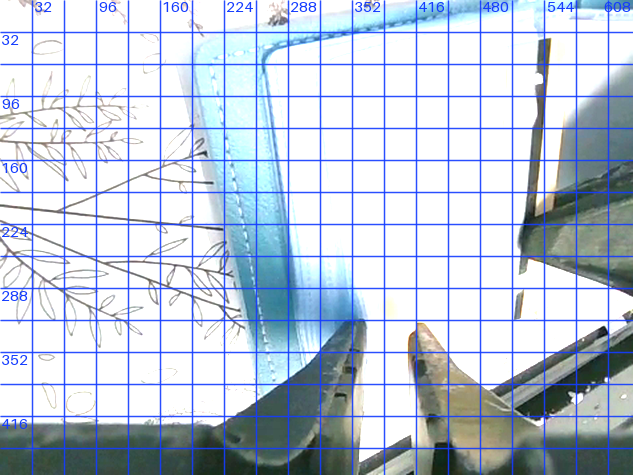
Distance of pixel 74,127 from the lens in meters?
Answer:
It's roughly 0.108 meters from the lens.
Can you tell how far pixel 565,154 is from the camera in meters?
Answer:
Maybe 0.152 meters.
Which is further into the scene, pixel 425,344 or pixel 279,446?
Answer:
Pixel 425,344.
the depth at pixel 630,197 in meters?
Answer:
It's roughly 0.136 meters from the lens.
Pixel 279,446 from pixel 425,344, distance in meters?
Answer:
Close to 0.057 meters.
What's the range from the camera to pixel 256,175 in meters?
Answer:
I'd estimate 0.122 meters.
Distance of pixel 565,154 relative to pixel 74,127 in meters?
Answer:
Around 0.120 meters, point to point.
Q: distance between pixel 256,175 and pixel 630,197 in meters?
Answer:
~0.092 meters
